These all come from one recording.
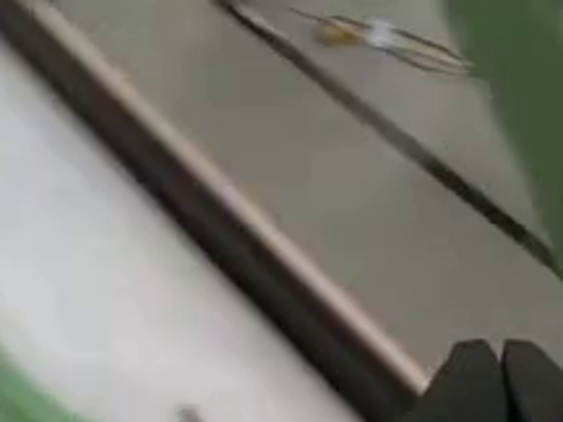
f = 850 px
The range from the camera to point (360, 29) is 8.7 feet.
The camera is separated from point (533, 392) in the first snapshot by 0.3 feet.
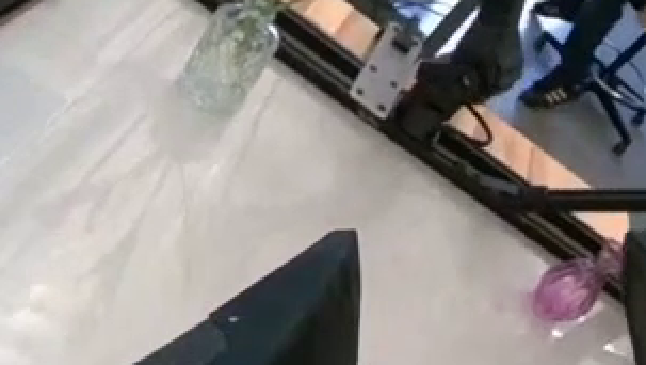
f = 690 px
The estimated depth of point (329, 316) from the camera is 0.3 feet.
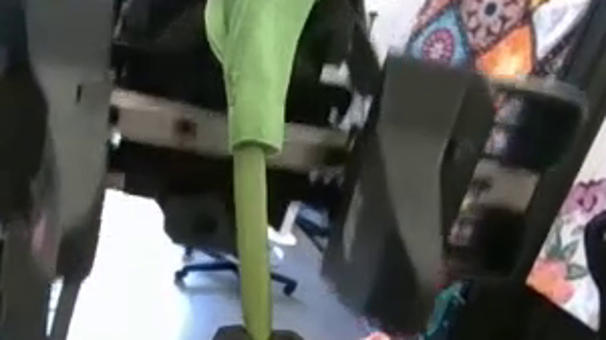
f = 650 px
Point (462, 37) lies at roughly 10.8 feet from the camera.
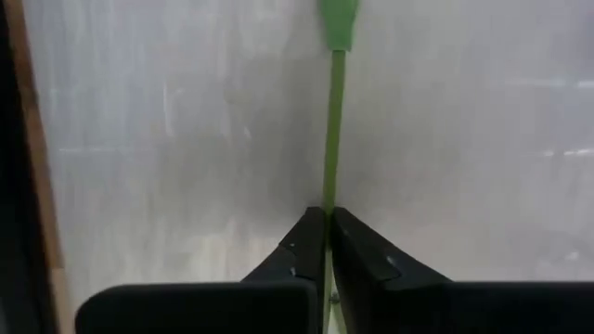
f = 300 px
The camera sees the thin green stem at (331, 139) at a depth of 0.3 feet.
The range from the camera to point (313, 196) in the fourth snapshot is 0.3 feet.
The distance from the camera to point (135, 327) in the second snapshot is 1.7 feet.
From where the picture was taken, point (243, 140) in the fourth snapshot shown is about 0.3 feet away.
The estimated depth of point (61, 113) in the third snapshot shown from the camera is 0.4 feet.
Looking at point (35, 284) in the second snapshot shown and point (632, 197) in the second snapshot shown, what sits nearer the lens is point (35, 284) in the second snapshot shown.
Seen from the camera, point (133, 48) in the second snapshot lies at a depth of 2.2 feet.
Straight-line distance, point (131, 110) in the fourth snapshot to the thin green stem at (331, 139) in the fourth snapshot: 0.2 feet.
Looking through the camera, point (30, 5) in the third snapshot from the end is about 2.1 feet away.
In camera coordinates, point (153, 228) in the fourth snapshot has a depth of 0.4 feet.
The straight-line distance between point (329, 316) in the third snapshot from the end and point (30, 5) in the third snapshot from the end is 2.1 feet.
